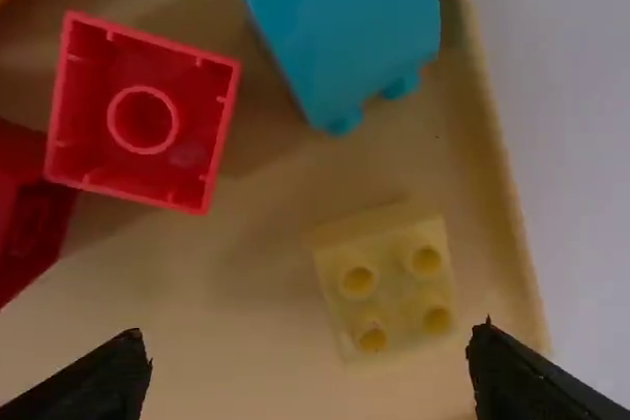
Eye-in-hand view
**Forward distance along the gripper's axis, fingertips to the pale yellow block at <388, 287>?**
10 millimeters.

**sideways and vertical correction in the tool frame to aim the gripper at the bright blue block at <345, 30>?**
Right: 6 millimeters; up: 69 millimeters.

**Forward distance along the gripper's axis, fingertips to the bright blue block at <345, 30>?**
10 millimeters.

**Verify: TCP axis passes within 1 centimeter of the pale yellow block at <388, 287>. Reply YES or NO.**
NO.

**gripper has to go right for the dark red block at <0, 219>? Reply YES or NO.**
NO.

